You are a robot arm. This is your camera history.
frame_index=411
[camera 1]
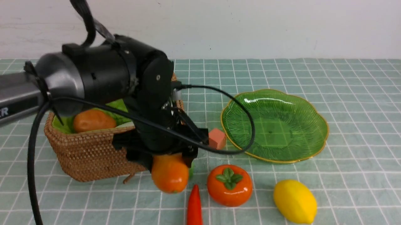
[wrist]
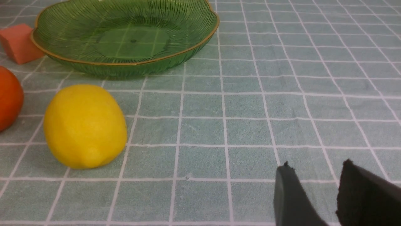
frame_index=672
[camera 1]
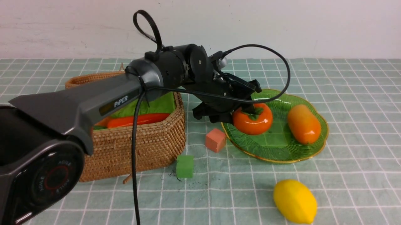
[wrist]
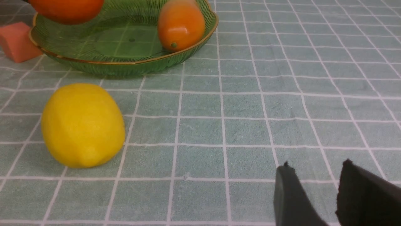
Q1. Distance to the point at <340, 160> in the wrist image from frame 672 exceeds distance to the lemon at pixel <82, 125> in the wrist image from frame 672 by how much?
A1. ~4.5 cm

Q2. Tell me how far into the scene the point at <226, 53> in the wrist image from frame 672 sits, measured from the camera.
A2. ~41.4 cm

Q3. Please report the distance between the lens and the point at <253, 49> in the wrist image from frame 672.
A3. ~42.5 cm

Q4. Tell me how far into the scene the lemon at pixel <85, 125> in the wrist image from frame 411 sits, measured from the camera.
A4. ~23.1 cm

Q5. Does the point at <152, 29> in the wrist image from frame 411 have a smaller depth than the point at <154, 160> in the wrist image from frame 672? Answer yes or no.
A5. no

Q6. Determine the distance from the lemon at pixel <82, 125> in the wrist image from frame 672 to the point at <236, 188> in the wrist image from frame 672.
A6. ~13.8 cm

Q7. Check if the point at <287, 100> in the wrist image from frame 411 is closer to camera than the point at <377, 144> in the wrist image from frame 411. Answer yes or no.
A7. no

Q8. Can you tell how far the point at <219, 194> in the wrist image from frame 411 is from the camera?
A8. ~24.3 cm

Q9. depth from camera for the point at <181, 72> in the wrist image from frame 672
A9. ~37.5 cm

